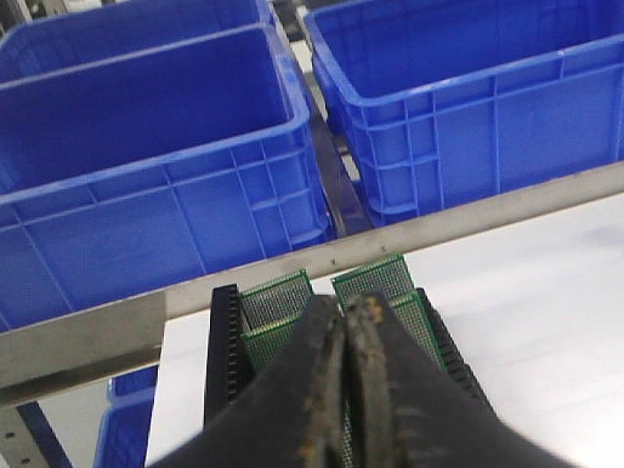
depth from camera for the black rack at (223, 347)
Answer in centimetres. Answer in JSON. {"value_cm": 43.4}
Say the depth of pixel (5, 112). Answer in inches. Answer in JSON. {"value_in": 31.9}
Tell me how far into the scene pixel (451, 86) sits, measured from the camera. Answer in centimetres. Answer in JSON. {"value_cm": 56.0}
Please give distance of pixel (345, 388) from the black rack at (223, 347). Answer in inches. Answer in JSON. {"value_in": 13.1}
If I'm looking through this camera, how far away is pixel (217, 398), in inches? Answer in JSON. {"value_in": 15.4}
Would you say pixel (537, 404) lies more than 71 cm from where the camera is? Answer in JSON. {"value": false}
